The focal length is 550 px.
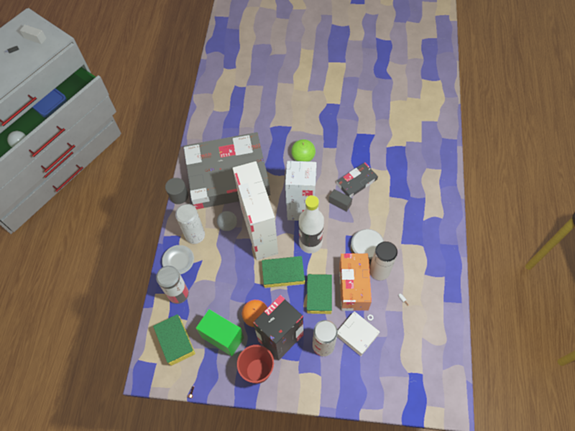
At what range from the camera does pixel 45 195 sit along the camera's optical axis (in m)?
2.343

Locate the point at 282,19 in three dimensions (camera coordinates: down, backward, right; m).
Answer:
(-0.647, -1.818, -0.018)

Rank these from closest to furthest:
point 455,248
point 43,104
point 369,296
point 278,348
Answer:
point 278,348 → point 369,296 → point 455,248 → point 43,104

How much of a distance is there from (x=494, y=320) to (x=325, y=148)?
41.02 inches

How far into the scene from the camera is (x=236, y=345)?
131.2cm

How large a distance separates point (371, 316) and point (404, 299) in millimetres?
93

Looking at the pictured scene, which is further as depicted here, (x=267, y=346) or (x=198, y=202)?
(x=198, y=202)

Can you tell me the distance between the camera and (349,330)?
1.315 metres

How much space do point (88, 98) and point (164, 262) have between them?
99.3 centimetres

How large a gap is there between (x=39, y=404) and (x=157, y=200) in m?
0.903

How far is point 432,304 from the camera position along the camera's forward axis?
1.369m

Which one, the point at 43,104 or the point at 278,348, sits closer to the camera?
the point at 278,348

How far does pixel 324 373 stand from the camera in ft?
4.265

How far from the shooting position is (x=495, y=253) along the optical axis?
2.229 meters

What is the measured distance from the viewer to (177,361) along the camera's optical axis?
51.54 inches

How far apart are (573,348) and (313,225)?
1336mm

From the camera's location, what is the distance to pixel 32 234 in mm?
2316

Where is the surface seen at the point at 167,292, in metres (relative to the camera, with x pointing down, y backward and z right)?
(0.183, -1.306, -0.284)

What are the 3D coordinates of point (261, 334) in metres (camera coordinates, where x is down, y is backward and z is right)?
(0.265, -1.227, -0.058)

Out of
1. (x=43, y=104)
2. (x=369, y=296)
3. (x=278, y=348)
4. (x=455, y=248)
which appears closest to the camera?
(x=278, y=348)

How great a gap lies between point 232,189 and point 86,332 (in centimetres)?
104.7

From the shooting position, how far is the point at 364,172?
1.522 metres

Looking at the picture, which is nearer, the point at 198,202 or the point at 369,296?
the point at 369,296
